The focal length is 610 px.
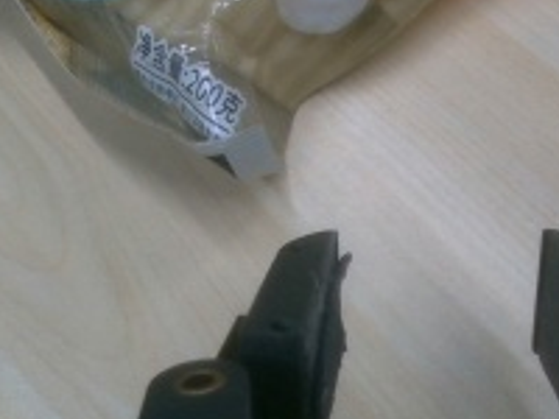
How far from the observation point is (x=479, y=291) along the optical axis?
0.447ft

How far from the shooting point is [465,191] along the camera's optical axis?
150 mm

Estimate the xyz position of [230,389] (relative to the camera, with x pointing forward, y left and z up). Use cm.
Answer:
(6.8, 0.5, -2.0)

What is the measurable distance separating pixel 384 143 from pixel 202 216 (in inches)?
2.02

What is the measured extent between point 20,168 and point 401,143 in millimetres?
106

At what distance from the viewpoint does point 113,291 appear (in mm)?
157

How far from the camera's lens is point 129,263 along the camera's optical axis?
0.526 feet

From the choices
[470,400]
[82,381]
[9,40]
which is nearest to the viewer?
[470,400]

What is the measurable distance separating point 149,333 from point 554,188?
4.15 inches

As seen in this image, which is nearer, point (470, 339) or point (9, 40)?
point (470, 339)

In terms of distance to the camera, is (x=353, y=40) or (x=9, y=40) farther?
(x=9, y=40)

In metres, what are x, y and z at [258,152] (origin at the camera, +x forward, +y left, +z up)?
(0.151, 0.004, 0.014)

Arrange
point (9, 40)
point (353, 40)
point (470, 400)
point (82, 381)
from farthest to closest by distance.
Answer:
point (9, 40) → point (353, 40) → point (82, 381) → point (470, 400)

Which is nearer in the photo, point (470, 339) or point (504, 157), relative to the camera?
point (470, 339)

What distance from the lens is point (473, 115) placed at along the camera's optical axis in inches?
6.32

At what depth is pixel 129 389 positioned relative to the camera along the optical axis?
14.3 centimetres

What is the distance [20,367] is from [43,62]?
9.6 centimetres

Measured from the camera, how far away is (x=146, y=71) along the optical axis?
15.4cm

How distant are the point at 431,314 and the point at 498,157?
1.85 inches

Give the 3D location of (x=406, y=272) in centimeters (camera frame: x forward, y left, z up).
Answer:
(14.3, -3.1, -1.5)

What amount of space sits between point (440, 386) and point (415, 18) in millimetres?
111

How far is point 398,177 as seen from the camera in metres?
0.16

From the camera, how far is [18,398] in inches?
5.85
